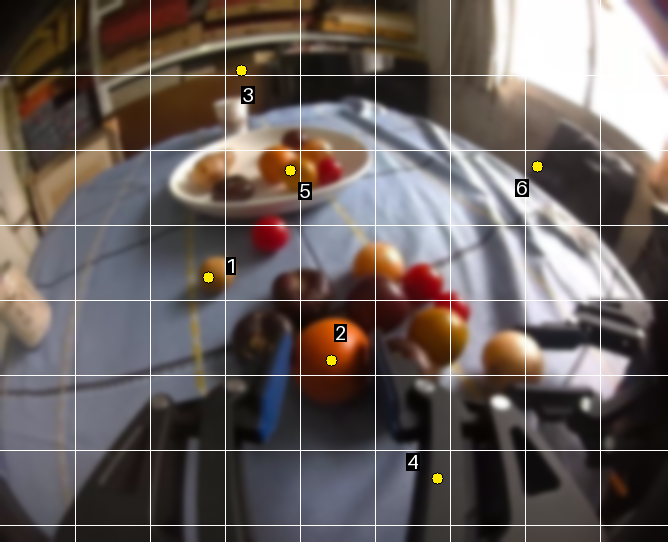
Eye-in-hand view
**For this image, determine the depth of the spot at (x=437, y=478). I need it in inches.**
In this image, the depth of the spot at (x=437, y=478) is roughly 1.7 inches.

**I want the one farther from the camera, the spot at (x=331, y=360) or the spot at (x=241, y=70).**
Of the pair the spot at (x=331, y=360) and the spot at (x=241, y=70), the one farther out is the spot at (x=241, y=70).

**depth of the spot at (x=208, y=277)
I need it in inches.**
As far as I can tell, the spot at (x=208, y=277) is 6.9 inches from the camera.

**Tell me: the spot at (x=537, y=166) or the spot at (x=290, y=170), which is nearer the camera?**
Between the spot at (x=290, y=170) and the spot at (x=537, y=166), the nearer to the camera turns out to be the spot at (x=290, y=170).

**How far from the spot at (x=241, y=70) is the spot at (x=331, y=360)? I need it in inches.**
A string stretched from the spot at (x=331, y=360) to the spot at (x=241, y=70) would measure 55.2 inches.

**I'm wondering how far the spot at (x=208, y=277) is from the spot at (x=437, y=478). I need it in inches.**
Measured point to point, the spot at (x=437, y=478) and the spot at (x=208, y=277) are 7.2 inches apart.

